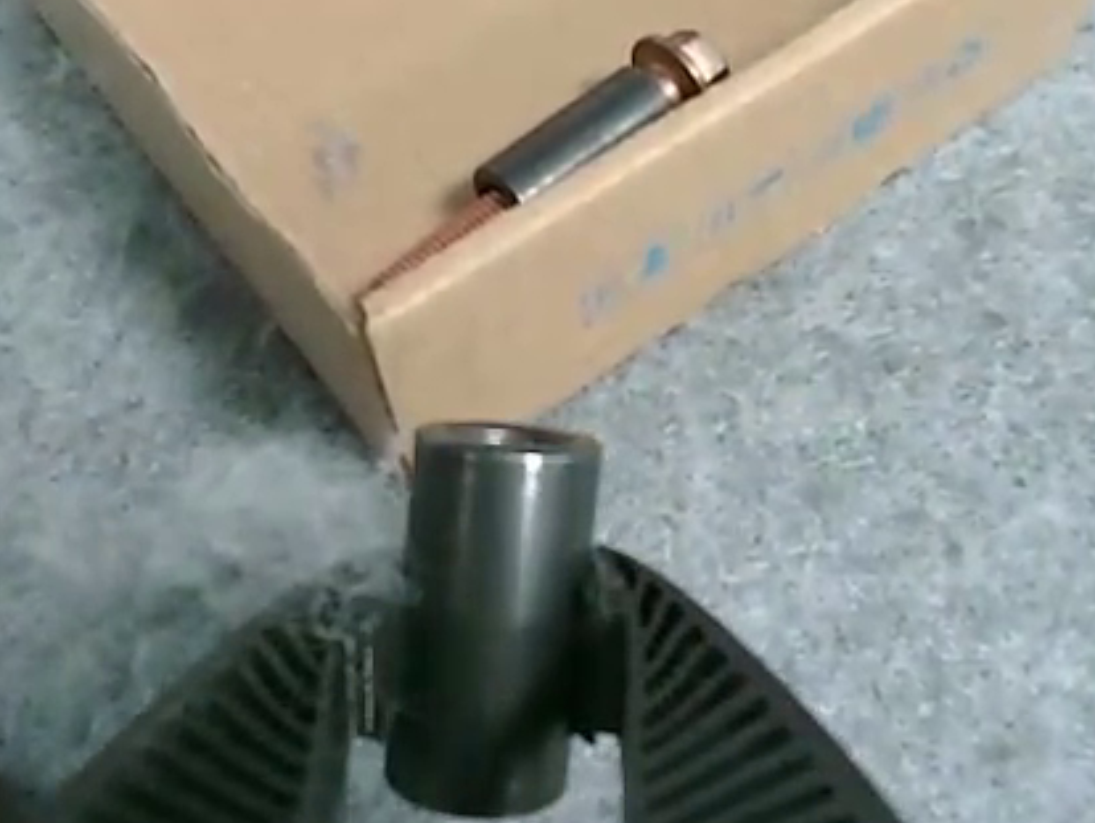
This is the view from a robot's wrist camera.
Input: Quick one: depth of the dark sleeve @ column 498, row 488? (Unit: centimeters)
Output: 11.9 cm
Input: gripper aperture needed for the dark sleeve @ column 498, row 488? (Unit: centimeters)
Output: 1.7 cm
